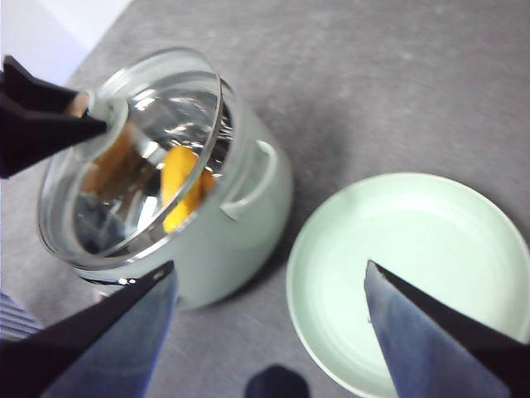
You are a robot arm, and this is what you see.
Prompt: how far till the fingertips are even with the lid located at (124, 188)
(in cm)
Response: 31.5 centimeters in the pointing direction.

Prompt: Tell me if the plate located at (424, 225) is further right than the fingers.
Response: Yes

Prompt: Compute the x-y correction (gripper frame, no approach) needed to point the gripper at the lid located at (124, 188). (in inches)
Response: Move 7.0 inches left and 3.2 inches down.

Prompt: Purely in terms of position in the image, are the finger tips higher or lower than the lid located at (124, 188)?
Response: In the image, the finger tips appear lower than the lid located at (124, 188).

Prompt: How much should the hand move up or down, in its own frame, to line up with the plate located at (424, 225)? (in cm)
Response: Go 7.9 centimeters down.

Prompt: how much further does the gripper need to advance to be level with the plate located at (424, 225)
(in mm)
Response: The plate located at (424, 225) is 201 millimeters ahead.

